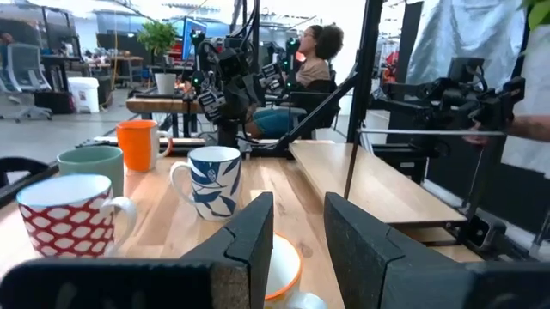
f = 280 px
<question>A point further along the ray from the red-patterned mug seen at (67,204) past the blue-rimmed mug seen at (212,164) lies on which side of the blue-rimmed mug seen at (212,164), left or right?</question>
<answer>Right.</answer>
<question>If the white mug seen at (278,294) tows the red-patterned mug seen at (67,204) behind it, which way is the pair heading in the image, right or left?</question>
<answer>Right.</answer>
<question>Which of right or left would make the claim 'the blue-rimmed mug seen at (212,164) isn't on the gripper's ___' the truth, judging by the camera view?</question>
<answer>Right.</answer>
